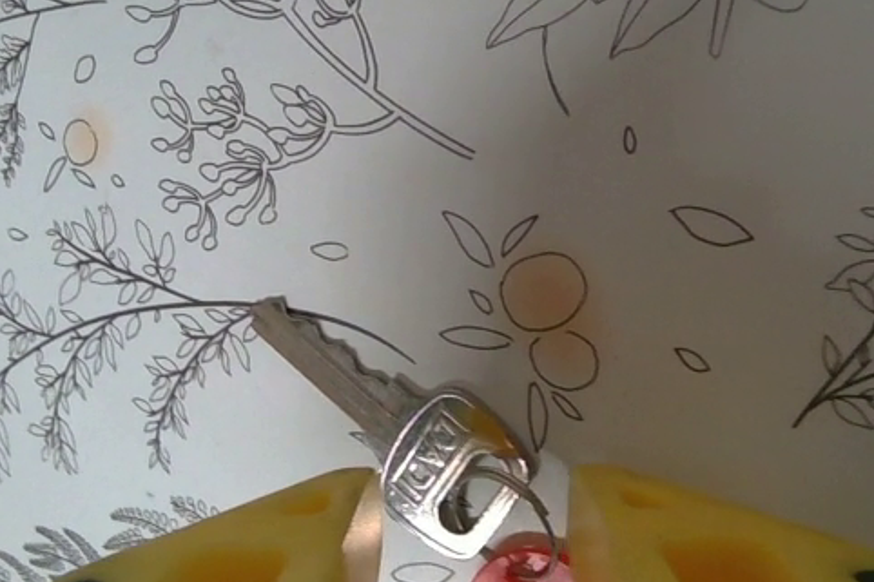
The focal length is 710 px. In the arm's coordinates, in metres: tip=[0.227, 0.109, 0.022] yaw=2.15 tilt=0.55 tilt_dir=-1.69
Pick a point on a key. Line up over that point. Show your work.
Key: at (427, 437)
Where the gripper would land: (507, 464)
Error right in the image ≈ -0.013 m
Error up in the image ≈ 0.002 m
Image right, in the arm's axes = (cos(yaw), sin(yaw)) = (cos(2.15), sin(2.15)) = (-0.547, 0.837)
Image up, in the arm's axes = (-sin(yaw), cos(yaw)) = (-0.837, -0.547)
Move = error right × image right + error up × image up = -0.013 × (-0.547, 0.837) + 0.002 × (-0.837, -0.547) = (0.005, -0.012) m
New position = tip + move = (0.227, 0.109) + (0.005, -0.012) = (0.232, 0.097) m
Length of the move = √(0.005² + (-0.012)²) = 0.013 m
Already lined up (within 0.02 m)? 0.013 < 0.02, so yes
